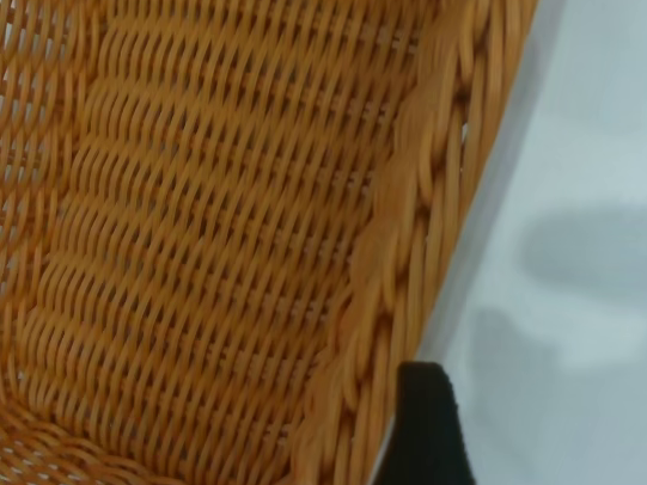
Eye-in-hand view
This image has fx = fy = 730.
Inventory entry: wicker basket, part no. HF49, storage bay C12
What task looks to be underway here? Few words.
Probably reaching for the basket's rim

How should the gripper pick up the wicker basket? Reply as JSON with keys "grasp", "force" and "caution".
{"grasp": "pinch the braided rim", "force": "gentle but firm", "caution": "avoid snagging or crushing the woven strands"}

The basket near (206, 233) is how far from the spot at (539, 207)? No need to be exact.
113 millimetres

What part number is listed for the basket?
The basket's part number is HF49.

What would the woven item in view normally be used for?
Holding or carrying things

